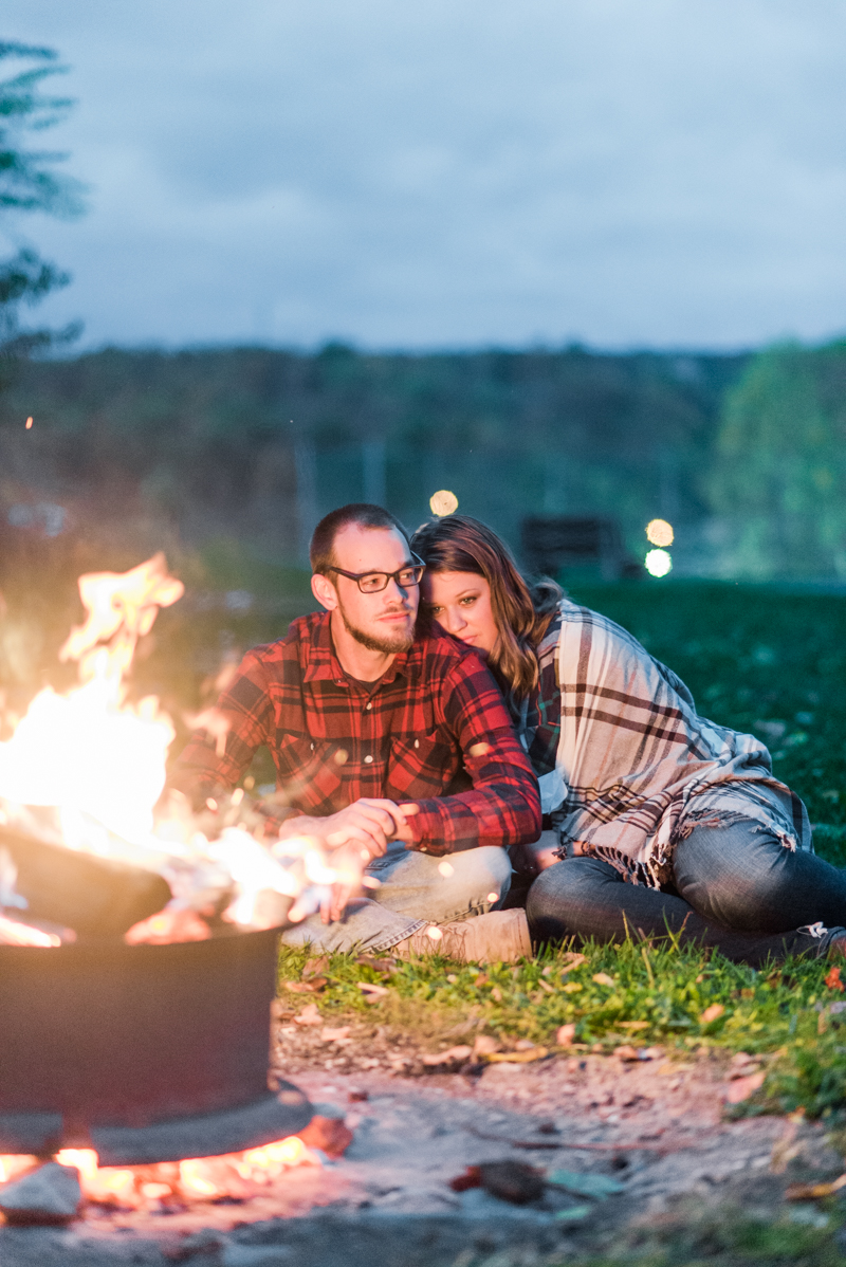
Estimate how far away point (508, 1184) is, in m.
3.025
